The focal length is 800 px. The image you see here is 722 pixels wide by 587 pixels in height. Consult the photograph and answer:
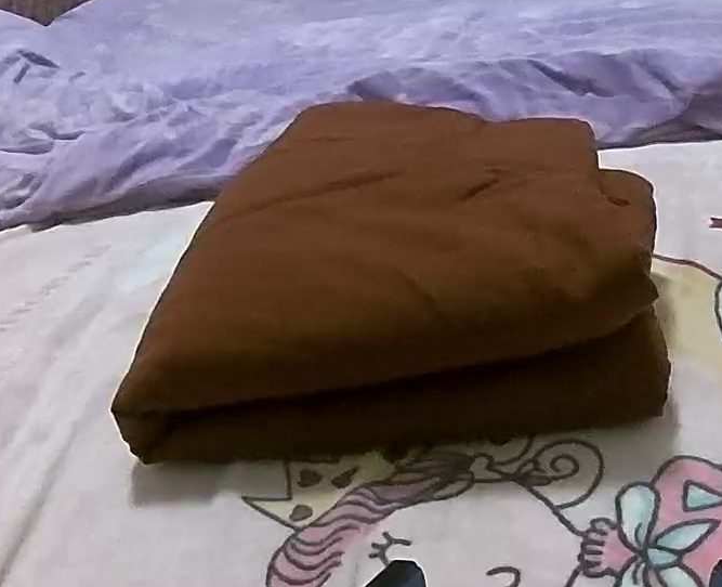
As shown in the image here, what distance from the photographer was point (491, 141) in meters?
0.493

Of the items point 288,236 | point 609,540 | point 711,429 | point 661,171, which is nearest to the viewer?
point 609,540

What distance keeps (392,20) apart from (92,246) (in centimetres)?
56.2

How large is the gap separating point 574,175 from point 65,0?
197.1 centimetres

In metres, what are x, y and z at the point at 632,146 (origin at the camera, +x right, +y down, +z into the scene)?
(0.252, -0.143, 0.723)

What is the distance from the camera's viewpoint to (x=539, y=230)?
0.362 metres

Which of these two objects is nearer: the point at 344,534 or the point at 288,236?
the point at 344,534

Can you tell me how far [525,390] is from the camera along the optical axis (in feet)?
1.209

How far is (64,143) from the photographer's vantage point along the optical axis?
1000 millimetres

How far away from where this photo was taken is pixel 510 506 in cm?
35.1

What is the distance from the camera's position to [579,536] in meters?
0.324

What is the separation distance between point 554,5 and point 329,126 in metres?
0.549

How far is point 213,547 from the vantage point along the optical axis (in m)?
0.371

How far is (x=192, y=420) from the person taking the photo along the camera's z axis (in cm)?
41.3

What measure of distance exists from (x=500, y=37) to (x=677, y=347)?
61.7cm

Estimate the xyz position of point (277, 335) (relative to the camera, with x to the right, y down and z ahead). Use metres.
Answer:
(-0.040, 0.019, 0.377)

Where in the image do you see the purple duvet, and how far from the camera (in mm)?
[562, 61], 797 mm

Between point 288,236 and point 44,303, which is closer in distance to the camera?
point 288,236
